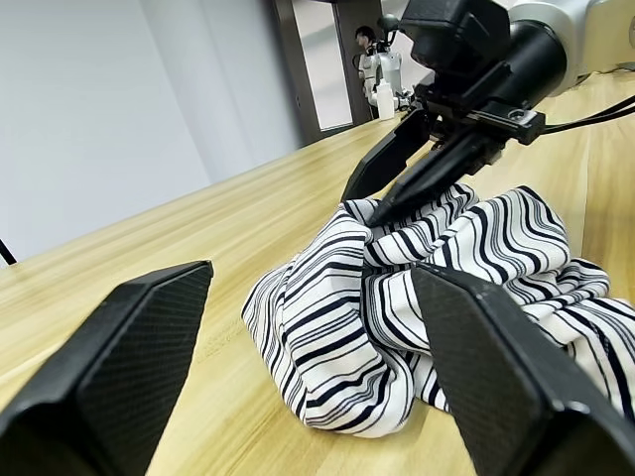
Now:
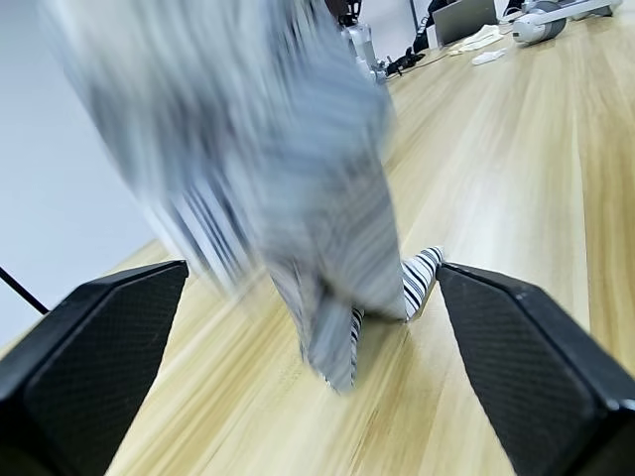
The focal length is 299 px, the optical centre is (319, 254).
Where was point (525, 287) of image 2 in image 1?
on the gripper
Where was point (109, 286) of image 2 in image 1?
on the gripper
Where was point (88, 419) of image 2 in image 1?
on the gripper
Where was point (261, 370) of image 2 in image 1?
hidden
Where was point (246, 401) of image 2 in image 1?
hidden
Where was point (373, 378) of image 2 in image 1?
hidden
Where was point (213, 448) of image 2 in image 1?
hidden
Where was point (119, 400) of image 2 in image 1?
on the gripper
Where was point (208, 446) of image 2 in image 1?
hidden
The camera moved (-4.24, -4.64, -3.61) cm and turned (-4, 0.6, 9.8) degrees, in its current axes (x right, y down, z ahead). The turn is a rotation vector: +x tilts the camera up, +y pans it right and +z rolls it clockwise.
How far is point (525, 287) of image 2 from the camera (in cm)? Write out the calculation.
Same point in image 1: it moves with the camera, so can't triangulate
Estimated depth: about 6.6 cm
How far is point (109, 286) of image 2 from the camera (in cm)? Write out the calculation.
Same point in image 1: it moves with the camera, so can't triangulate
Estimated depth: about 6.8 cm
